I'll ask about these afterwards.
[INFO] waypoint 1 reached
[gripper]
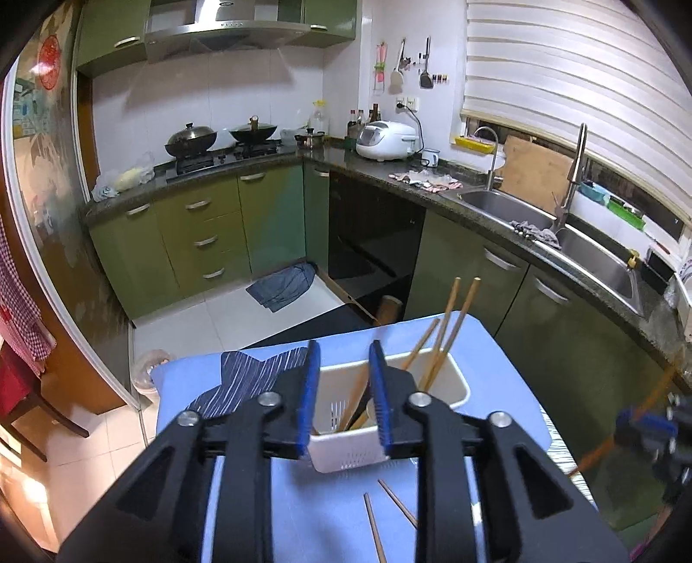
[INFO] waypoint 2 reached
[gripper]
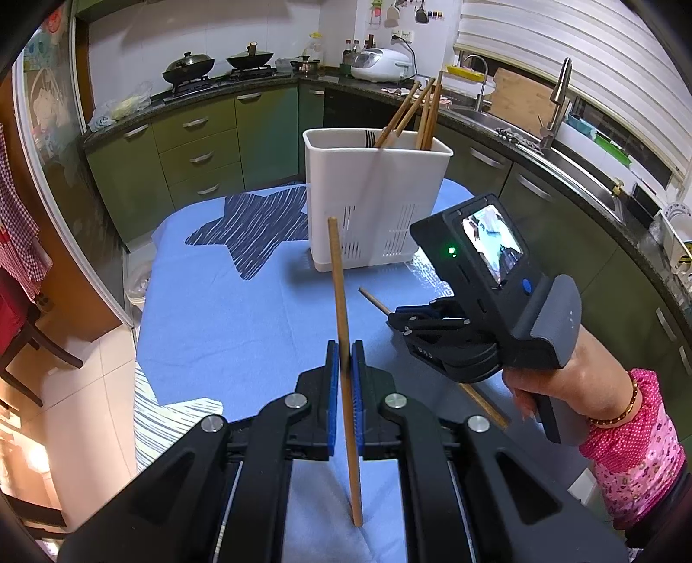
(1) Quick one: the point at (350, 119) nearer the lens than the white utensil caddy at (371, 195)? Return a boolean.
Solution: False
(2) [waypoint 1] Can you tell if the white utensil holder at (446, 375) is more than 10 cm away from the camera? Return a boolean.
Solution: True
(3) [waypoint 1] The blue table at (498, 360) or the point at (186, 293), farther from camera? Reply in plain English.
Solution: That's the point at (186, 293).
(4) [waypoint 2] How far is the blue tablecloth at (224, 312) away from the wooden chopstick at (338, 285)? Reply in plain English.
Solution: The distance is about 18.6 cm.
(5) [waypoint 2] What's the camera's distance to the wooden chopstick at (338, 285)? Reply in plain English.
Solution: It's roughly 14.7 cm from the lens.
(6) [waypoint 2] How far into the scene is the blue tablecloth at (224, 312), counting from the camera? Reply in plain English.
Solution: The depth is 27.6 cm.
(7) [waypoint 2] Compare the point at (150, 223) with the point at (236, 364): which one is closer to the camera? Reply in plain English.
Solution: The nearer one is the point at (236, 364).
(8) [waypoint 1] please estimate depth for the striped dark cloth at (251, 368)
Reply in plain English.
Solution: Approximately 38.8 cm.
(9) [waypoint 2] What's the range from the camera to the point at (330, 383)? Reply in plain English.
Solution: That's 8.7 cm.
